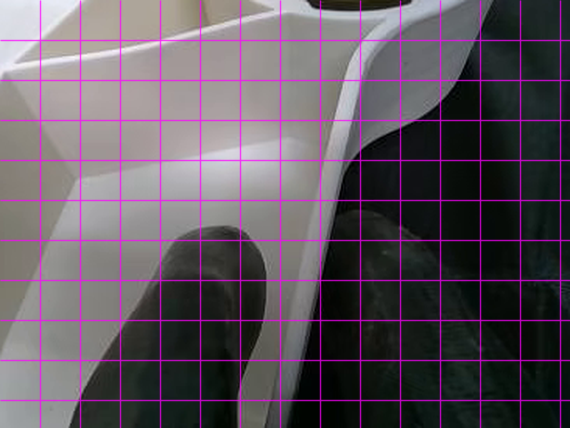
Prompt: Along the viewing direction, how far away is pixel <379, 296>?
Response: Around 0.072 meters.

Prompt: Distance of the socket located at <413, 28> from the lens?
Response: Around 0.104 meters.

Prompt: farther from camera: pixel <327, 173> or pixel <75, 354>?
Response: Pixel <75, 354>.

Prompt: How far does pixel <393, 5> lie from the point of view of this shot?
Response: Around 0.104 meters.

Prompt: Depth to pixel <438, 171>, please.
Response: Around 0.129 meters.

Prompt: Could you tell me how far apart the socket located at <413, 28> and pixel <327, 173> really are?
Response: Around 0.030 meters.

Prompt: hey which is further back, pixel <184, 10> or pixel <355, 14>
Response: Pixel <184, 10>.

